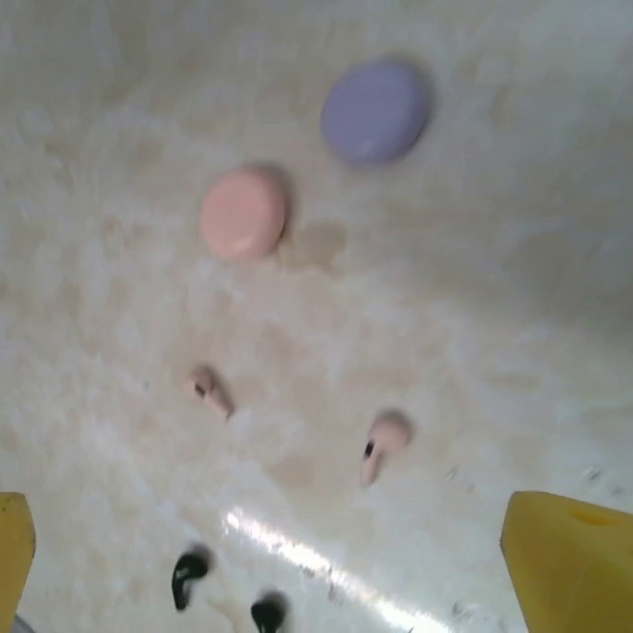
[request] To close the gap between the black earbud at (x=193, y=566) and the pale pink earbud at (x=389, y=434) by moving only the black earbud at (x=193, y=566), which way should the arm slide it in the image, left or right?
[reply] right
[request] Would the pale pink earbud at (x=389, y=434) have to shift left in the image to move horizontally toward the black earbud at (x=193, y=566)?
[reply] yes
